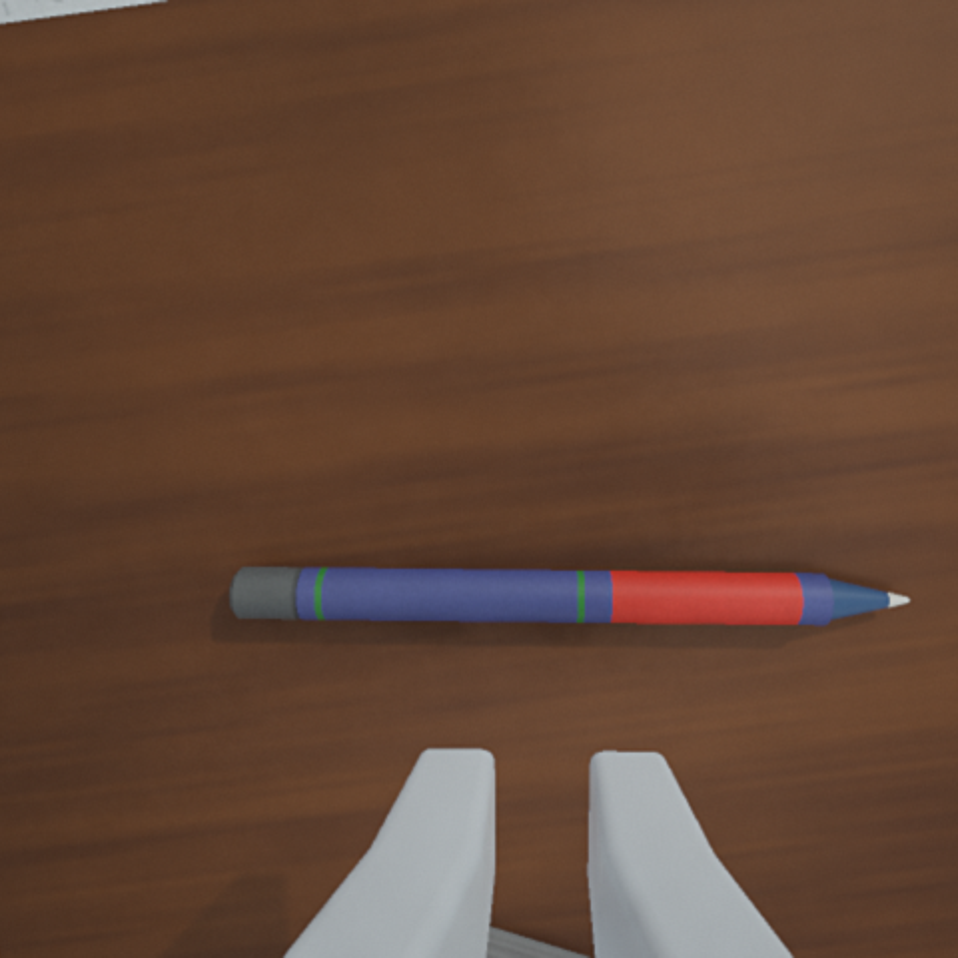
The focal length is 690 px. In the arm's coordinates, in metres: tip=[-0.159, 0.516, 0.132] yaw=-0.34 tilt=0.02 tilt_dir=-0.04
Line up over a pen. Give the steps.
Pen: at (549, 595)
Where the gripper would land: (537, 656)
Gap right in the picture ≈ 0.002 m
Gap up in the picture ≈ 0.016 m
Picture right, in the arm's axes = (cos(yaw), sin(yaw)) = (cos(-0.34), sin(-0.34)) = (0.943, -0.333)
Picture up, in the arm's axes = (-sin(yaw), cos(yaw)) = (0.333, 0.943)
Move = gap right × picture right + gap up × picture up = 0.002 × (0.943, -0.333) + 0.016 × (0.333, 0.943) = (0.007, 0.014) m
Target = tip + move = (-0.159, 0.516) + (0.007, 0.014) = (-0.152, 0.530) m
Distance to move = √(0.007² + 0.014²) = 0.016 m
Already lined up (within 0.02 m)? 0.016 < 0.02, so yes
